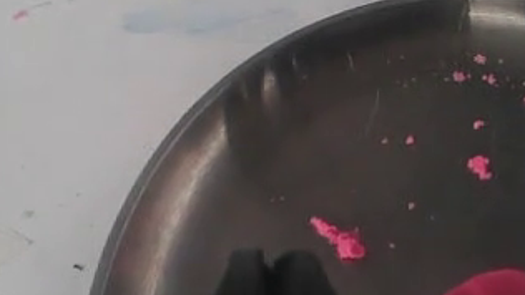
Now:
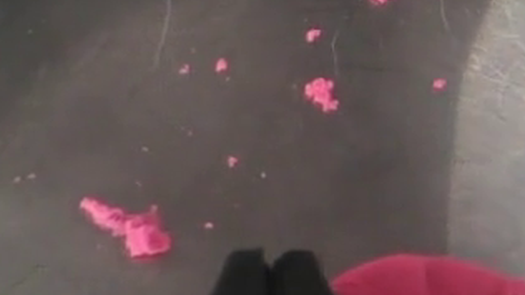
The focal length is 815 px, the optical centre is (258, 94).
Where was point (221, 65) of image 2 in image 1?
[410, 140]
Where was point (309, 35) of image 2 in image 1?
[475, 124]
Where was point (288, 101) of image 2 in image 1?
[455, 170]
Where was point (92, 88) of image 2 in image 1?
[323, 147]
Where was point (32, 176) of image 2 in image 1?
[282, 199]
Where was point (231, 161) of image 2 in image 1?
[411, 205]
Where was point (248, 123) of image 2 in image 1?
[425, 181]
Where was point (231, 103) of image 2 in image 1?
[415, 166]
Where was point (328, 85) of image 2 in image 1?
[485, 161]
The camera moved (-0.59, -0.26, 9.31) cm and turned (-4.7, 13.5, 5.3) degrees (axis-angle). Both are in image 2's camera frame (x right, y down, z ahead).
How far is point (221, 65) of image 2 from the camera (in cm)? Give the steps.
In image 1: (410, 140)
Lens distortion: small
Without the rotation = (410, 140) rotated by (4.7, -13.5, -5.3) degrees = (217, 68)
Shift in x = 217 - 221 = -4 px, too small to triangulate
Depth ~ 18.9 cm
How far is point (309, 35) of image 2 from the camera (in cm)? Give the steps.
In image 1: (475, 124)
Lens distortion: small
Without the rotation = (475, 124) rotated by (4.7, -13.5, -5.3) degrees = (277, 46)
Shift in x = 277 - 309 = -32 px
Pixels from centre = 277 - 258 = 19 px
Depth = (focal length * move right - pixels from centre * move ahead) / shift = (815 * (-0.59) - 19 * 9.31) / (-32) = (-480.85 - 176.89) / (-32) = -657.74 / (-32) = 20.6 cm
